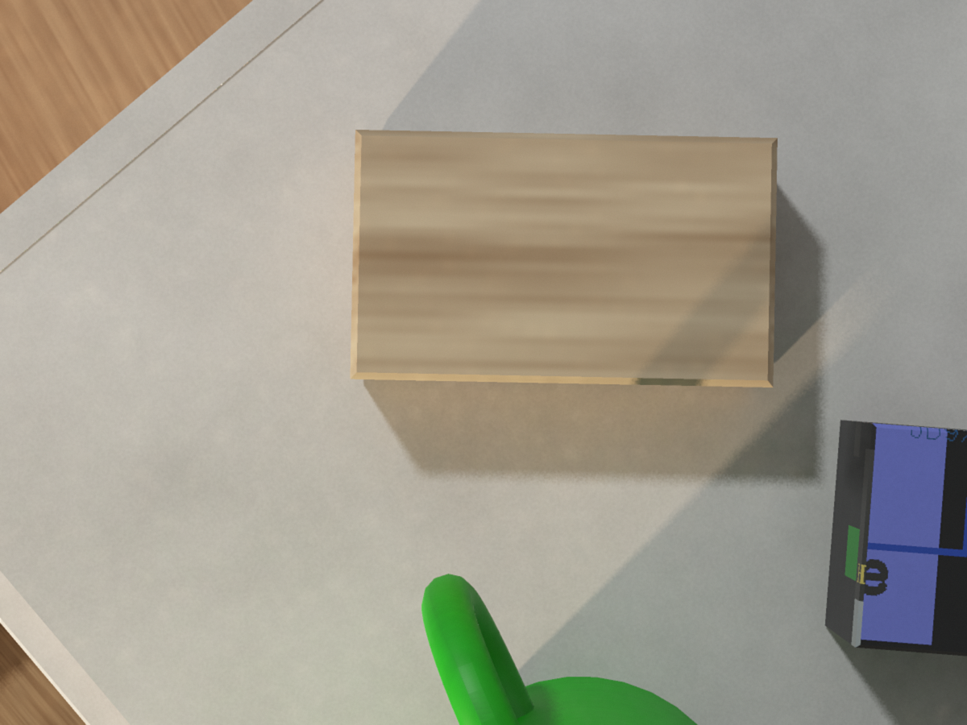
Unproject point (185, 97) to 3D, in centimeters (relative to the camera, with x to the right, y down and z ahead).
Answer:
(-6.9, -6.2, 37.6)

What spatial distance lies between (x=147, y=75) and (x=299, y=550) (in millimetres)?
511

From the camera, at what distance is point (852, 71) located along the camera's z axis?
0.377 meters

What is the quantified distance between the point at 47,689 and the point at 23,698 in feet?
0.033

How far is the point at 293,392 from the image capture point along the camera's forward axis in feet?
1.233

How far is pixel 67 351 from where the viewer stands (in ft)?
1.234

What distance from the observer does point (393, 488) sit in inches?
14.79

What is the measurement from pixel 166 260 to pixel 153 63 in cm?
48.3

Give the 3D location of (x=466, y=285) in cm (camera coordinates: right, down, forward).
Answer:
(-0.4, -1.6, 34.7)

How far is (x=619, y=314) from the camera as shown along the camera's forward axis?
0.347 metres

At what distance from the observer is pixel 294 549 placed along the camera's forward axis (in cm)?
37.6

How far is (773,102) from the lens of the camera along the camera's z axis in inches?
14.83

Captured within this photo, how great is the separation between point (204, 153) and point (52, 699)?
0.334 metres

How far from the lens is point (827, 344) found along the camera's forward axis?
14.80 inches

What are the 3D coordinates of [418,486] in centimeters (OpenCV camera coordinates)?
(-1.5, 2.9, 37.6)

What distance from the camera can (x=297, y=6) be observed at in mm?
376

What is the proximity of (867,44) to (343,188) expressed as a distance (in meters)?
0.126
